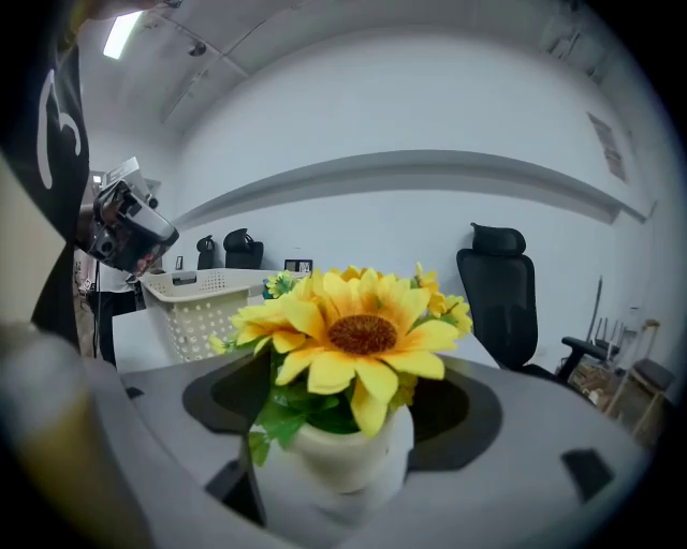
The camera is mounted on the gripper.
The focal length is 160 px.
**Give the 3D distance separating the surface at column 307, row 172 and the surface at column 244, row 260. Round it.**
74 cm.

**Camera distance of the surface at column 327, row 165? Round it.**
82 cm.

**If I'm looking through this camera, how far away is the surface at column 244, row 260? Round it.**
107 cm.

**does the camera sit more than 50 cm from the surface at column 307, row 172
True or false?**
True.

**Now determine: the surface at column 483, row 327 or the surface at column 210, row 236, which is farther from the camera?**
The surface at column 210, row 236.

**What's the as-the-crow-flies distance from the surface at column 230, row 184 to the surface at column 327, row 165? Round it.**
83 cm.

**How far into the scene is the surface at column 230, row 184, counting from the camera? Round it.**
105 cm.

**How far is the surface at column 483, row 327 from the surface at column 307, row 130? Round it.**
137 cm.

